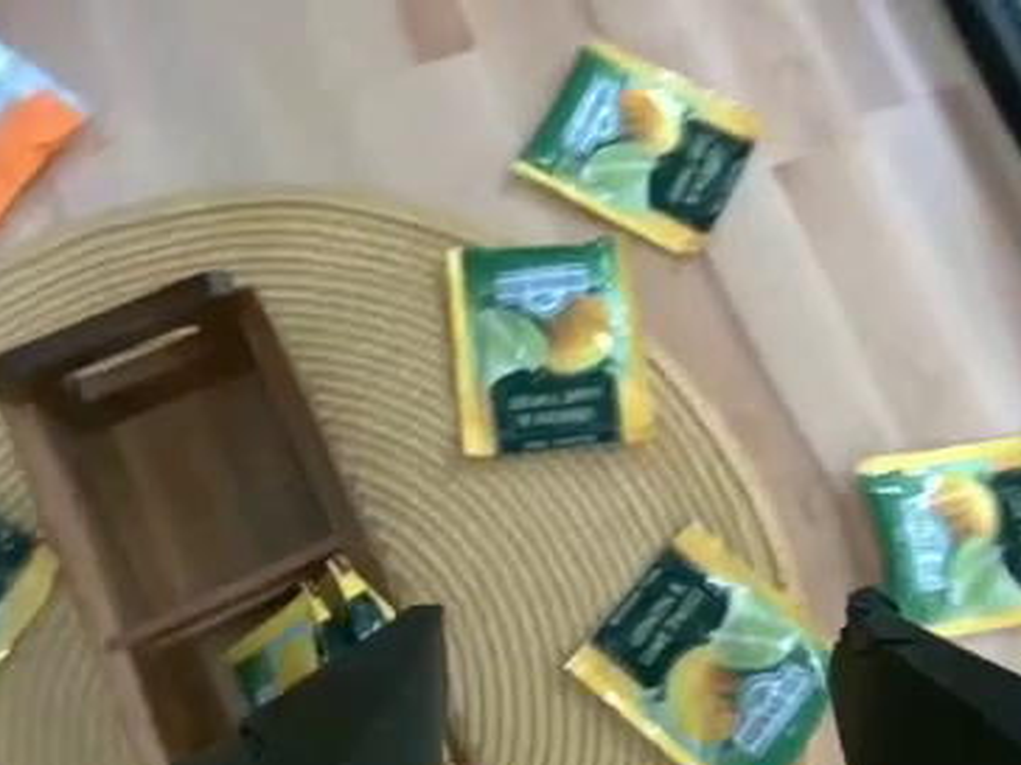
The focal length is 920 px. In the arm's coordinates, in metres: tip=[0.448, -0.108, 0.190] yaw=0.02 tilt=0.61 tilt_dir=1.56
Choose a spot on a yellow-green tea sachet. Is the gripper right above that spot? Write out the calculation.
Yellow-green tea sachet: at (553, 382)
Spot straight below the gripper: (590, 704)
Offset right in the image ≈ -0.014 m
Offset up in the image ≈ 0.107 m
Image right, in the arm's axes = (cos(yaw), sin(yaw)) = (cos(0.02), sin(0.02)) = (1.000, 0.020)
Image up, in the arm's axes = (-sin(yaw), cos(yaw)) = (-0.020, 1.000)
Move = offset right * image right + offset up * image up = -0.014 * (1.000, 0.020) + 0.107 * (-0.020, 1.000) = (-0.016, 0.107) m
Goal = tip + move = (0.448, -0.108) + (-0.016, 0.107) = (0.432, -0.001) m
Length of the move = sqrt((-0.016)^2 + 0.107^2) = 0.108 m
Lined up (within 0.02 m)? 0.108 >= 0.02, so no
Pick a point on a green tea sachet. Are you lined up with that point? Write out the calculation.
Green tea sachet: at (977, 528)
Spot straight below the gripper: (590, 704)
Offset right in the image ≈ 0.134 m
Offset up in the image ≈ 0.061 m
Image right, in the arm's axes = (cos(yaw), sin(yaw)) = (cos(0.02), sin(0.02)) = (1.000, 0.020)
Image up, in the arm's axes = (-sin(yaw), cos(yaw)) = (-0.020, 1.000)
Move = offset right * image right + offset up * image up = 0.134 * (1.000, 0.020) + 0.061 * (-0.020, 1.000) = (0.133, 0.064) m
Goal = tip + move = (0.448, -0.108) + (0.133, 0.064) = (0.581, -0.044) m
Length of the move = sqrt(0.133^2 + 0.064^2) = 0.148 m
Lined up (within 0.02 m)? 0.148 >= 0.02, so no
